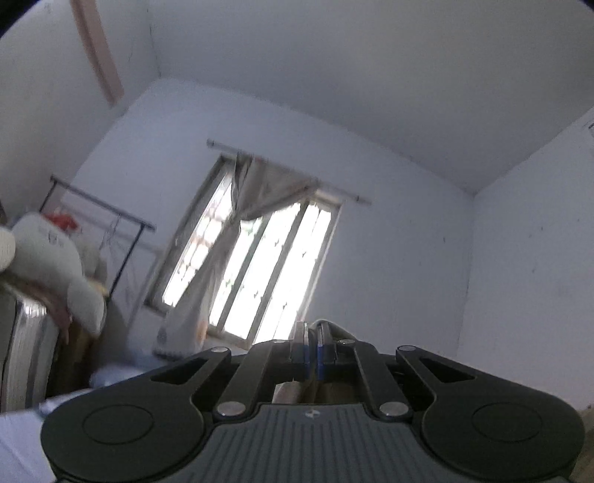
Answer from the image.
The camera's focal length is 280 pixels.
Please compute the straight-line distance between point (82, 213) and the tied-back curtain at (260, 185). [feet]
Around 4.3 ft, point to point.
distance point (522, 255) and point (317, 303)
[feet]
Roughly 4.5 ft.
What's the depth to the tied-back curtain at (260, 185) (feet)?
Looks like 5.8 ft.
Next, the distance between point (314, 25) and point (196, 206). [feet]
It's about 4.6 ft.
How far away does point (524, 311) sit from the point where this was shot (feet)?
Maybe 4.1 ft.
How far does point (314, 25) lie from the point of view of this shot (feet)?
4.2 ft.
distance camera point (82, 213)
[feet]
That's 4.7 ft.
Is the gap between the camera and point (257, 240) smaller than 4 ft?
No
